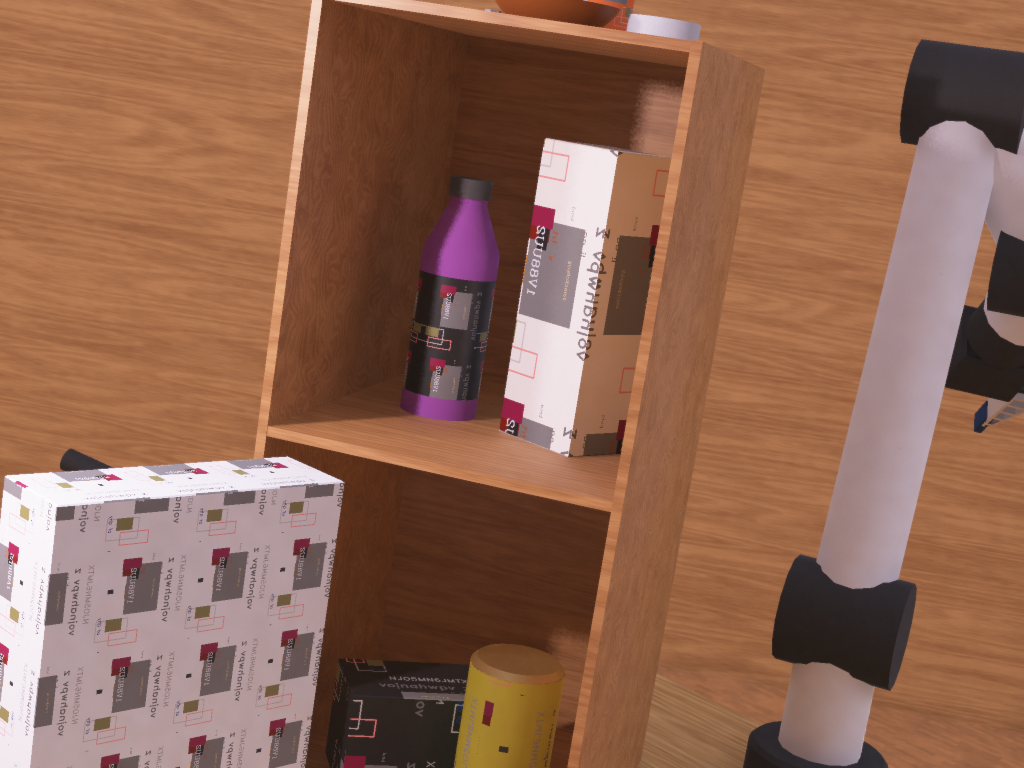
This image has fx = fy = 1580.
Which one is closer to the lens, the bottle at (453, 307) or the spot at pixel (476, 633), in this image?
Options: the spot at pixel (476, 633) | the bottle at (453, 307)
the bottle at (453, 307)
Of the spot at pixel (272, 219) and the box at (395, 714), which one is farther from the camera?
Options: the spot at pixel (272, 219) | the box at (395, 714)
the spot at pixel (272, 219)
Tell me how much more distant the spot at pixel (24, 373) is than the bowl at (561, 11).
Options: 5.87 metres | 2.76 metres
2.76 metres
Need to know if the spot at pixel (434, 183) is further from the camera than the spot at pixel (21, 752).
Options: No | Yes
Yes
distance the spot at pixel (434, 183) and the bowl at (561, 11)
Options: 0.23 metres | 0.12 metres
0.23 metres
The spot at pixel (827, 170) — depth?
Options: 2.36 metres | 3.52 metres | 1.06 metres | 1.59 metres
3.52 metres
